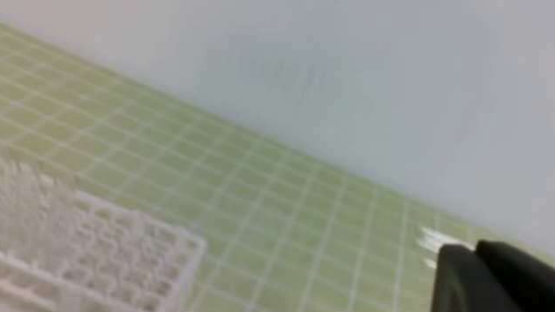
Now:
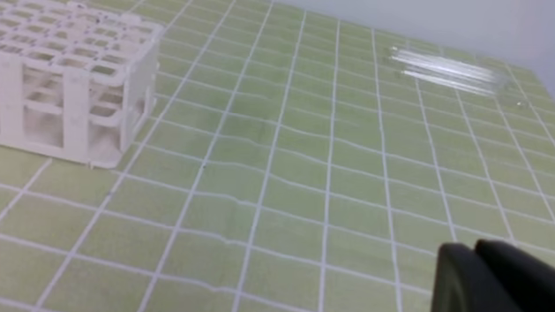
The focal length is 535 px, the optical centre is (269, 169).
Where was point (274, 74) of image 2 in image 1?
[303, 258]
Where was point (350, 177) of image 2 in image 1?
out of view
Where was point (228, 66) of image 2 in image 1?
[262, 246]
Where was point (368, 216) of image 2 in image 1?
out of view
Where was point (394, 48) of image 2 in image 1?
[424, 228]
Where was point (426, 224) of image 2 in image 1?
out of view
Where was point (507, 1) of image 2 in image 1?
[539, 196]
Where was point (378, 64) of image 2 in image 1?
[405, 247]
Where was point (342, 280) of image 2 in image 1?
out of view
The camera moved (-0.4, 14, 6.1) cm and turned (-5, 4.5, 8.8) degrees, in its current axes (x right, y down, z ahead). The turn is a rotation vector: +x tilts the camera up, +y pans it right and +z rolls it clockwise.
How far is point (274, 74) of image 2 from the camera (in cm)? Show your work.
In image 1: (303, 258)
Lens distortion: small
Corrected for the turn = (303, 258) rotated by (5, -4.5, -8.8) degrees = (270, 208)
Shift in y = 208 − 74 = 134 px
Pixels from centre = 208 − 169 = 39 px
Depth = (focal length × move down − pixels from centre × move ahead) / shift = (535 × 14 − 39 × 6.1) / 134 = (7490 − 237.9) / 134 = 7252.1 / 134 = 54.1 cm
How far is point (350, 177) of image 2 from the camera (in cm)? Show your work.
In image 1: out of view, so can't triangulate
Depth ≈ 41.9 cm
